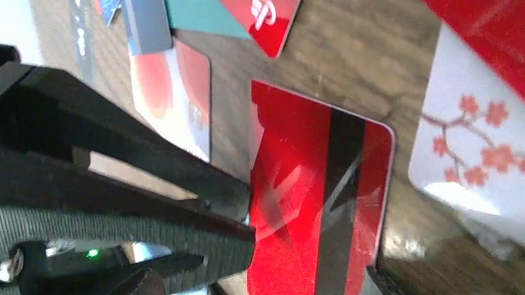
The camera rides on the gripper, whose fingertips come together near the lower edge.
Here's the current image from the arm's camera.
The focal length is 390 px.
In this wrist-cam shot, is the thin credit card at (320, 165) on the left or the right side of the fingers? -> Pretty sure it's right.
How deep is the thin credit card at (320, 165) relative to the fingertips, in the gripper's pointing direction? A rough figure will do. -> The thin credit card at (320, 165): 2 centimetres.
